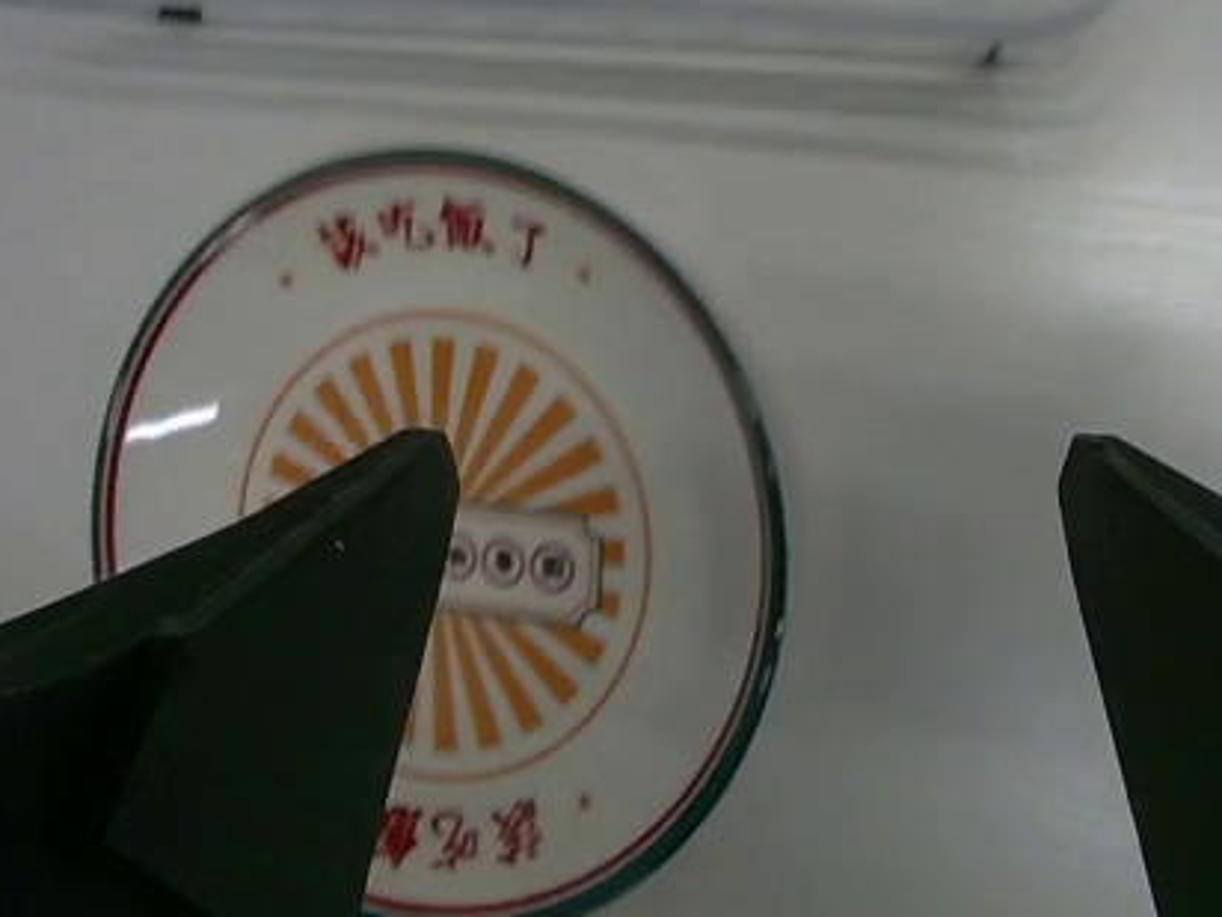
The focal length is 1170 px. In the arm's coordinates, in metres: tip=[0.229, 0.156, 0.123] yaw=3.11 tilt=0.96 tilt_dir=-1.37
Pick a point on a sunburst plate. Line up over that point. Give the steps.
Sunburst plate: at (496, 425)
Spot straight below the gripper: (932, 418)
Offset right in the picture ≈ -0.114 m
Offset up in the picture ≈ -0.003 m
Picture right, in the arm's axes = (cos(yaw), sin(yaw)) = (cos(3.11), sin(3.11)) = (-1.000, 0.032)
Picture up, in the arm's axes = (-sin(yaw), cos(yaw)) = (-0.032, -1.000)
Move = offset right · picture right + offset up · picture up = -0.114 · (-1.000, 0.032) + (-0.003) · (-0.032, -1.000) = (0.114, -0.001) m
Goal = tip + move = (0.229, 0.156) + (0.114, -0.001) = (0.343, 0.155) m
Length of the move = √(0.114² + (-0.001)²) = 0.114 m
Lined up before moving (within 0.02 m)? 0.114 ≥ 0.02, so no
